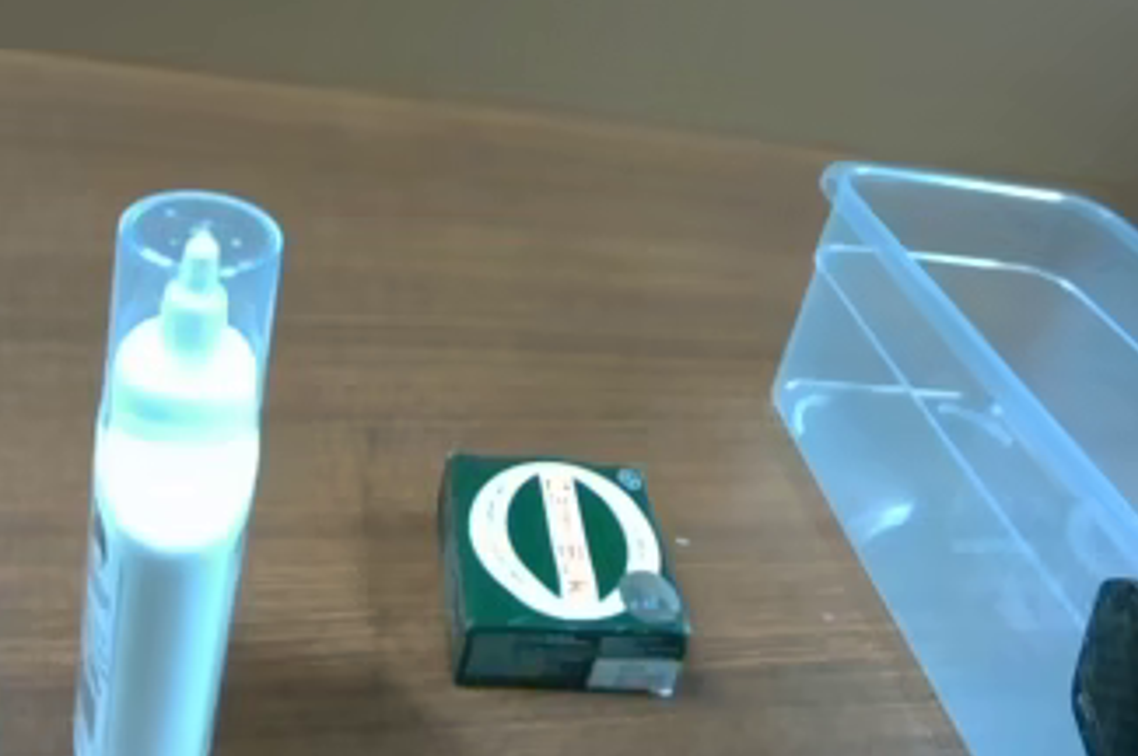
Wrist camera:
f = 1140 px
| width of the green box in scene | 6.3cm. |
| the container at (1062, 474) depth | 27.7cm. |
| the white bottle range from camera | 20.7cm. |
